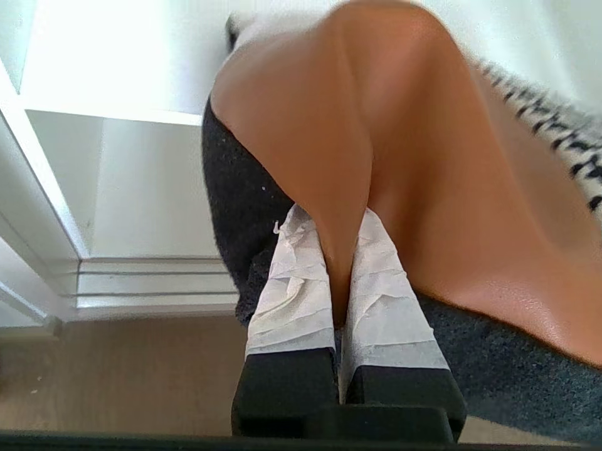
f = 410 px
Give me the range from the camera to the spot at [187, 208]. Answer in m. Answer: It's roughly 0.850 m from the lens.
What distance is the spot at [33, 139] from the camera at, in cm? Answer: Roughly 40.1 cm from the viewpoint.
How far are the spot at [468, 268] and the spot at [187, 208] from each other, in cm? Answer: About 76.3 cm.
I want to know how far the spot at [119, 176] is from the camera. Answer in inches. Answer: Roughly 32.3 in from the viewpoint.
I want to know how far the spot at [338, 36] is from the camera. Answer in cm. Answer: Close to 13.7 cm.
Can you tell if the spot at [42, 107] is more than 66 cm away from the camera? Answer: no
